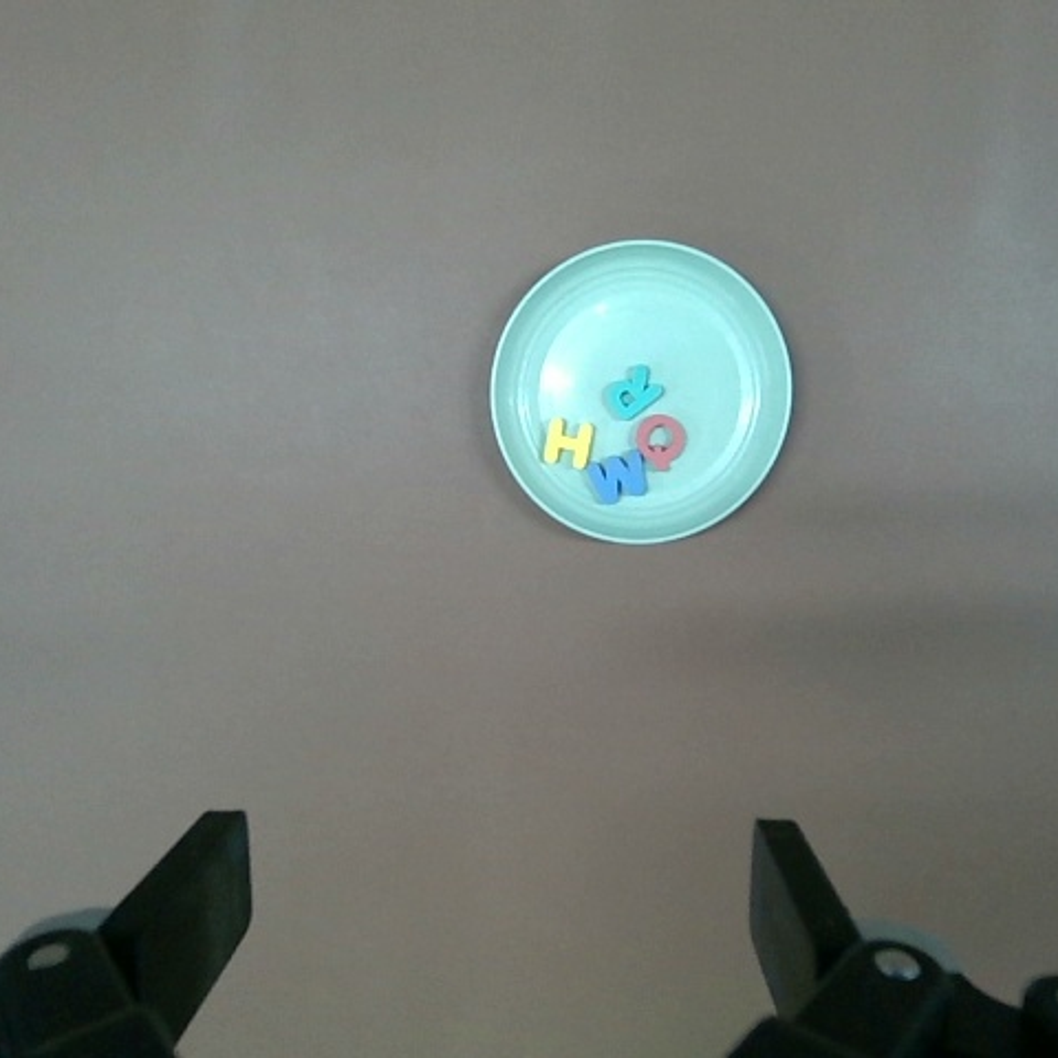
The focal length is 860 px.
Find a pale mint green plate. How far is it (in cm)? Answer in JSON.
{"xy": [642, 292], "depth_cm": 57.5}
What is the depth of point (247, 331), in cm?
59.8
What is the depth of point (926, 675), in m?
0.608
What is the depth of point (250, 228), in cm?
58.8
